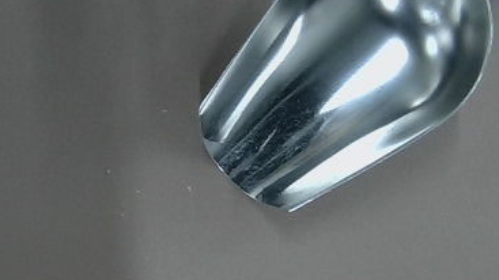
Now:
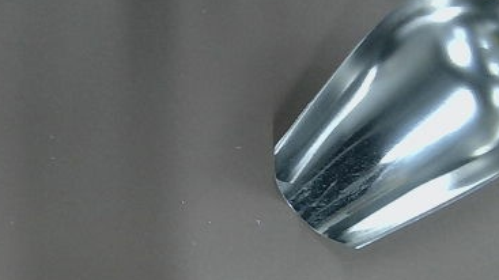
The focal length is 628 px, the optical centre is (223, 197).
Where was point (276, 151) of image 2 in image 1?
[202, 111]
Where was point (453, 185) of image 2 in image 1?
[388, 140]
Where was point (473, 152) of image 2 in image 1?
[409, 104]
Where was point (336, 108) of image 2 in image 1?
[263, 61]
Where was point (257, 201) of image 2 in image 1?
[187, 166]
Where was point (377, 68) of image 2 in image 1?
[304, 17]
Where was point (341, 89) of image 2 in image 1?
[268, 40]
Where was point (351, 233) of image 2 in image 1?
[285, 195]
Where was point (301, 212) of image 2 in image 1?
[232, 176]
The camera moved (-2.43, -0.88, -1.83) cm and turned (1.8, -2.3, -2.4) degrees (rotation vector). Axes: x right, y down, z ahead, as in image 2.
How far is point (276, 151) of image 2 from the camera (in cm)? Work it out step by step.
Match in image 1: (202, 111)
Lens distortion: small
Without the rotation = (202, 111) rotated by (-1.8, 2.3, 2.4) degrees = (230, 131)
Shift in x = 230 - 276 = -46 px
Pixels from centre = 230 - 223 = 7 px
Depth = (focal length × move right - pixels from centre × move ahead) / shift = (628 × (-2.43) - 7 × (-1.83)) / (-46) = (-1526.04 - (-12.81)) / (-46) = -1513.23 / (-46) = 32.9 cm
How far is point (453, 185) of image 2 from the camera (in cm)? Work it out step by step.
Match in image 1: (388, 140)
Lens distortion: small
Without the rotation = (388, 140) rotated by (-1.8, 2.3, 2.4) degrees = (417, 167)
Shift in x = 417 - 453 = -36 px
Pixels from centre = 417 - 223 = 194 px
Depth = (focal length × move right - pixels from centre × move ahead) / shift = (628 × (-2.43) - 194 × (-1.83)) / (-36) = (-1526.04 - (-355.02)) / (-36) = -1171.02 / (-36) = 32.5 cm
